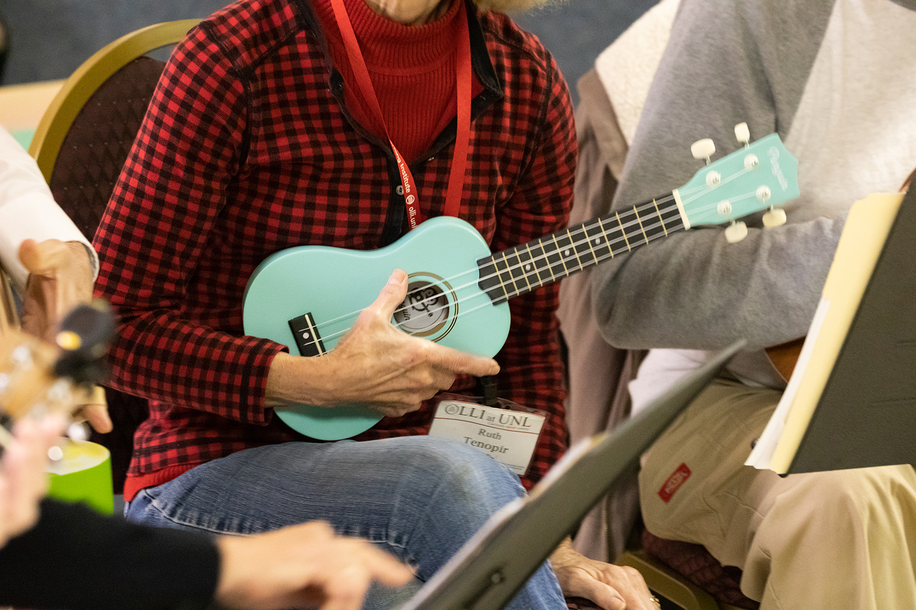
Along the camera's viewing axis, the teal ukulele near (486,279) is 88.3 centimetres out.
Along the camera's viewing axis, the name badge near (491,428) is 91.6 centimetres out.
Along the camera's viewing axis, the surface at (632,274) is 96.6 centimetres out.
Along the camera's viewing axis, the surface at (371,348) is 81.7 centimetres out.
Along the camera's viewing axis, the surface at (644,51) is 110.2 centimetres out.
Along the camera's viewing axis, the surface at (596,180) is 112.8 centimetres out.
